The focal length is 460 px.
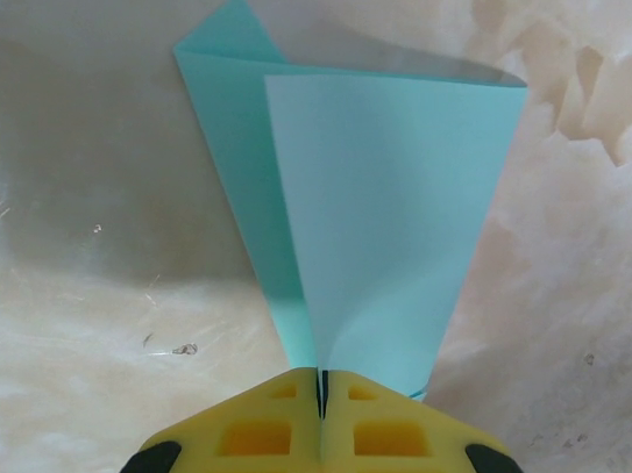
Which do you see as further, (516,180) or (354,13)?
(516,180)

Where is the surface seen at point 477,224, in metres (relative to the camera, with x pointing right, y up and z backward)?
(0.045, 0.003, -0.126)

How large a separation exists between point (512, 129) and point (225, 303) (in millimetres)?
82

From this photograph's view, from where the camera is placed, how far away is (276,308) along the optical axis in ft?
0.378

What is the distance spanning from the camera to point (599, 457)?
0.286 metres

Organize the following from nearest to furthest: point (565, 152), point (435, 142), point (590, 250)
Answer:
point (435, 142) → point (565, 152) → point (590, 250)

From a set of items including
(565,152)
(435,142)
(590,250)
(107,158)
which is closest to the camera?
(107,158)

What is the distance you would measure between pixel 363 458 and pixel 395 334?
0.079m

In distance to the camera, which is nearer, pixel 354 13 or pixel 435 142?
pixel 354 13

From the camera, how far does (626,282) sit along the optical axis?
0.178m

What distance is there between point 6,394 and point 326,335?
0.248 feet

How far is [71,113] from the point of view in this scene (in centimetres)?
7.5

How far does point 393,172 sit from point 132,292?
63 mm

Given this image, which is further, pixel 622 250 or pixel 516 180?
pixel 622 250

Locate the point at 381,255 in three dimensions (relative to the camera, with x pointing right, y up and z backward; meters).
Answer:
(0.017, -0.005, -0.117)

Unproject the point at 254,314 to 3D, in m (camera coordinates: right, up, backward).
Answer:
(-0.015, -0.019, -0.114)

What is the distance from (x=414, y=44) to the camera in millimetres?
91

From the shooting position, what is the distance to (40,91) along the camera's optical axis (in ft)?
0.236

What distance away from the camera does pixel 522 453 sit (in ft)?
0.765

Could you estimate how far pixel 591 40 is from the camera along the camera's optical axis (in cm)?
10.7

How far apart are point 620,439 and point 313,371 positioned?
0.951 ft

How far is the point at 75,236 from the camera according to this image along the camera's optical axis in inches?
3.42

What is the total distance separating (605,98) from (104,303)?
134 mm
